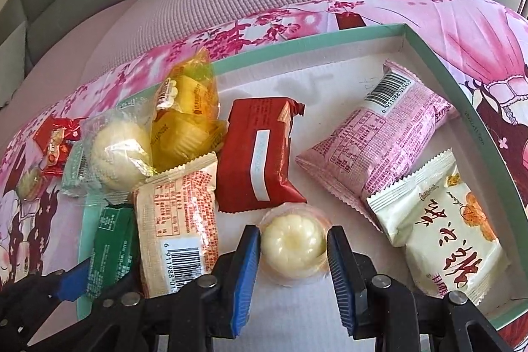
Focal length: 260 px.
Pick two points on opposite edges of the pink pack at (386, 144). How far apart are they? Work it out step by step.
Actual span ≈ 4.6 cm
Edges: (350, 115), (412, 166)
Span in the image = √((412 - 350)² + (166 - 115)²) = 80 px
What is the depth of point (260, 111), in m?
0.17
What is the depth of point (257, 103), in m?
0.17
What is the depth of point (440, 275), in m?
0.10
